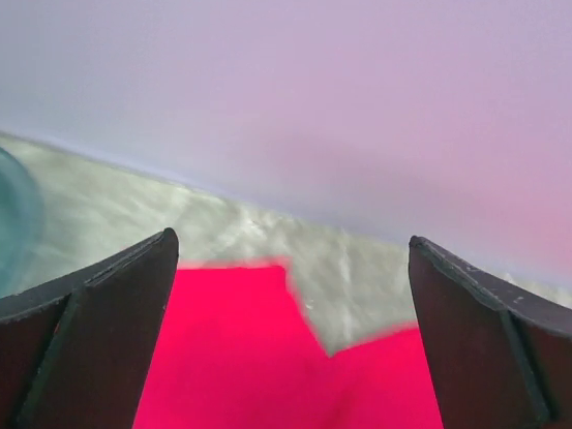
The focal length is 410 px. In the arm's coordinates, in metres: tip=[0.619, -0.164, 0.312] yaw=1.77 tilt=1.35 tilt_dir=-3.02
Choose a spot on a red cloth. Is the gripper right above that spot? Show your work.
Red cloth: at (241, 372)
Where the gripper would land: (203, 333)
Offset right in the picture ~ 0.040 m
Offset up in the picture ~ -0.034 m
Picture right, in the arm's axes = (cos(yaw), sin(yaw)) = (cos(1.77), sin(1.77)) = (-0.198, 0.980)
Picture up, in the arm's axes = (-sin(yaw), cos(yaw)) = (-0.980, -0.198)
Move = offset right * picture right + offset up * picture up = 0.040 * (-0.198, 0.980) + (-0.034) * (-0.980, -0.198) = (0.025, 0.046) m
Target = tip + move = (0.619, -0.164) + (0.025, 0.046) = (0.644, -0.118) m
Length of the move = sqrt(0.025**2 + 0.046**2) = 0.052 m
Lined up (within 0.02 m)? 0.052 >= 0.02, so no
